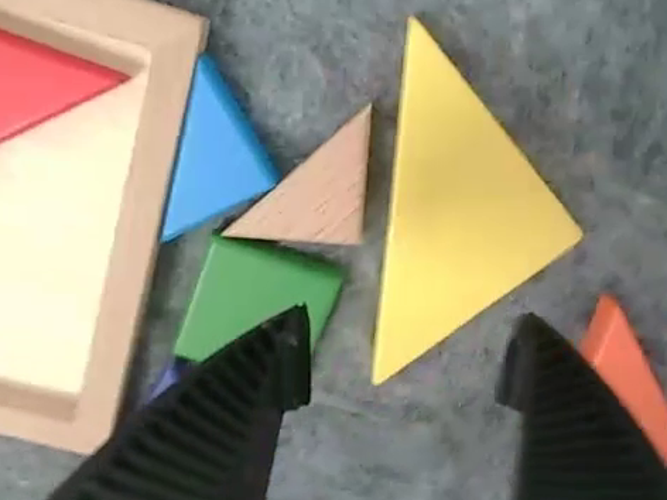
The actual distance between point (273, 307) and point (180, 421) is close to 7.4 cm.
The actual distance between point (492, 394) and point (204, 311) is close to 8.4 cm.
The actual distance between point (105, 413) and point (130, 85) is close to 8.7 cm.
Seen from the camera, point (180, 421) lies at a depth of 9.4 cm.
The scene depth at point (130, 85) is 15.1 cm.
Point (492, 394) has a depth from the camera of 18.5 cm.
The image puts point (273, 307) at a depth of 16.6 cm.
Point (563, 67) and point (105, 413) differ in depth, and the closer of them is point (563, 67).
